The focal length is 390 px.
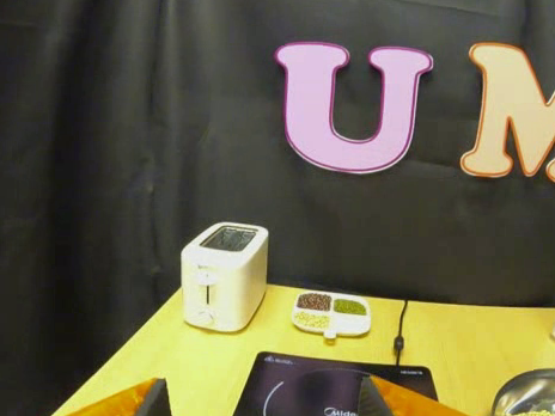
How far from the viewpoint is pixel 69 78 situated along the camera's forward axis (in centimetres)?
61.3

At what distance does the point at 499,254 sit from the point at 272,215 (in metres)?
0.509

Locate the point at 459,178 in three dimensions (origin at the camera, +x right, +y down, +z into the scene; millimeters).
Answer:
(367, -68, 708)

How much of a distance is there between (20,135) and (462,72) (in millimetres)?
819

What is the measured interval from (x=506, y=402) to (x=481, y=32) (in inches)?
29.09

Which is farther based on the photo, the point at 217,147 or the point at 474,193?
the point at 217,147

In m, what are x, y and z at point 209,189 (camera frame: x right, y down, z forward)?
(-0.151, -0.048, 0.848)

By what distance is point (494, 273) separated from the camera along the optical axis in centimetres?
73.3

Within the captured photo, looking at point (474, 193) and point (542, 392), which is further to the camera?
point (474, 193)

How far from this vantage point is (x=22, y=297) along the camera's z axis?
56.3cm

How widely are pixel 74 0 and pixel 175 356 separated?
0.754 m

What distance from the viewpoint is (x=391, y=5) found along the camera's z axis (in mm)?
659

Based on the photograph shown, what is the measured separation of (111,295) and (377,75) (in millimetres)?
817

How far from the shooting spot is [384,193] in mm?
758

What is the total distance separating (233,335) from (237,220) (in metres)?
0.308

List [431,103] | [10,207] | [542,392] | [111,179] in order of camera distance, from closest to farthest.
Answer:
[542,392] → [10,207] → [431,103] → [111,179]

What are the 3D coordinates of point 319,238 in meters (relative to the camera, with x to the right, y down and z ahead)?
(0.092, 0.074, 0.816)

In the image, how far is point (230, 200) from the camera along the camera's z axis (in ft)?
2.768

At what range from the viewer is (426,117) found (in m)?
0.696

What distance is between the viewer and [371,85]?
71.2 cm

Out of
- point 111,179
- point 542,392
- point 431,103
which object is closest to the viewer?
point 542,392

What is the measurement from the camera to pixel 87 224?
0.760m
